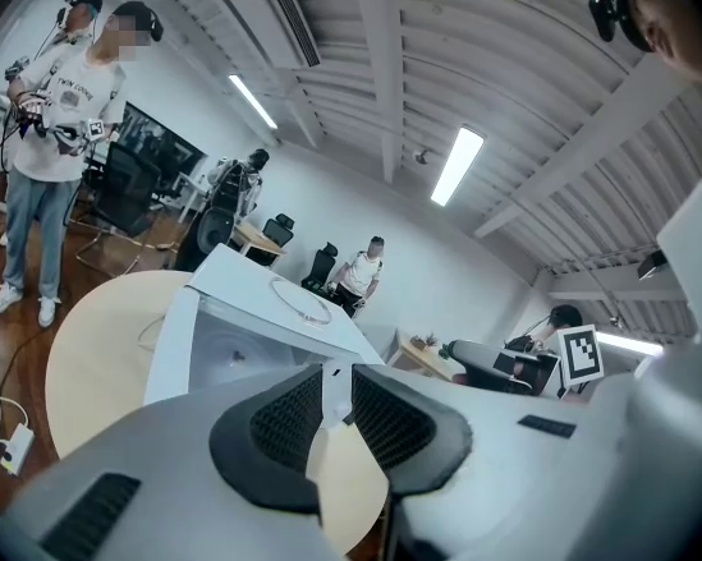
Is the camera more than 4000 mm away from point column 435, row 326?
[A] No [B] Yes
A
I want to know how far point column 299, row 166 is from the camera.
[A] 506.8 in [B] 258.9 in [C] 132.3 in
C
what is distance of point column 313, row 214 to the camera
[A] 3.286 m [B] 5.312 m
A
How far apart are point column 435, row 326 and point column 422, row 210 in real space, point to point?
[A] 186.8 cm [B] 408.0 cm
A
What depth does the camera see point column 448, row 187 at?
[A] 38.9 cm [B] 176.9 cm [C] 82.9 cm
B
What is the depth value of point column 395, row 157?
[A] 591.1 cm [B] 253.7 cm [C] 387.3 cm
B
